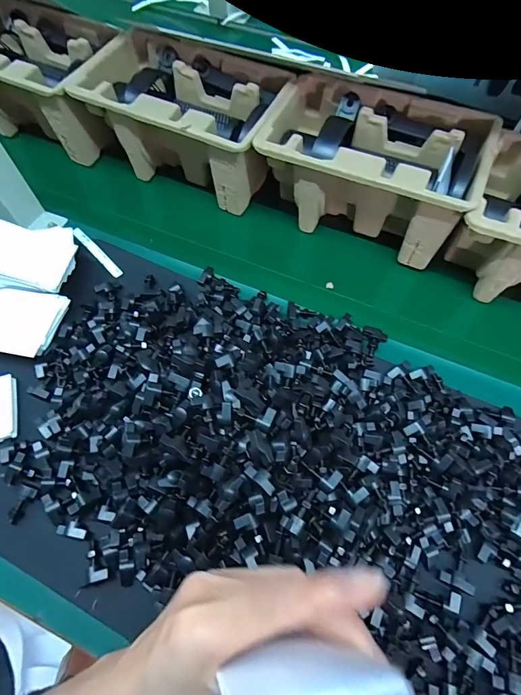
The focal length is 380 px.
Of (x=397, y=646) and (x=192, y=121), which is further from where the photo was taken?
(x=192, y=121)

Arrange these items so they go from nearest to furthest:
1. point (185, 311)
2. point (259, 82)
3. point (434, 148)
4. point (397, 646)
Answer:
point (397, 646), point (185, 311), point (434, 148), point (259, 82)

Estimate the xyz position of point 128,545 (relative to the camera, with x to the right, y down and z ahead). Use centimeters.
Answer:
(-10.5, 15.7, 30.2)

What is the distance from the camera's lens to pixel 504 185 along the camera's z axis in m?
0.42

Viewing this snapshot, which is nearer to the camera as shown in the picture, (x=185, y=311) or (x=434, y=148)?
(x=185, y=311)

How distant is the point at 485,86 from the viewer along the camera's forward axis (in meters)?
0.54

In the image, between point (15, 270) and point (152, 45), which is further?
point (152, 45)

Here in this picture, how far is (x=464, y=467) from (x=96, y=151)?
0.57 meters

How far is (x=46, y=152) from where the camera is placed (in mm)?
545

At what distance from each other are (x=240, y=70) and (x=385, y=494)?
1.600 feet

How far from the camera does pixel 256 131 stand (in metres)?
0.39

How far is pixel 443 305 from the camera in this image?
479mm

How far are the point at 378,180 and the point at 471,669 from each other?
403mm

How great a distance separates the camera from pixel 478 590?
302mm

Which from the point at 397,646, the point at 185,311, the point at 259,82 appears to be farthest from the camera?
the point at 259,82

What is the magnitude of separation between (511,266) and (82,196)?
54.7 centimetres

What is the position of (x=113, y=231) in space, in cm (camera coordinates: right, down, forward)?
(-22.7, -17.8, 58.7)

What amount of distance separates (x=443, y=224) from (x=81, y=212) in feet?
1.60

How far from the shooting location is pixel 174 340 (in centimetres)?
33.9

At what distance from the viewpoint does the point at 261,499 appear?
0.28 m

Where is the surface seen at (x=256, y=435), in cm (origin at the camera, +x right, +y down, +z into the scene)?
(-0.3, 6.5, 27.9)

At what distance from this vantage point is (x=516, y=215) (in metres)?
0.34

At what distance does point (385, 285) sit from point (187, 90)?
0.34 m
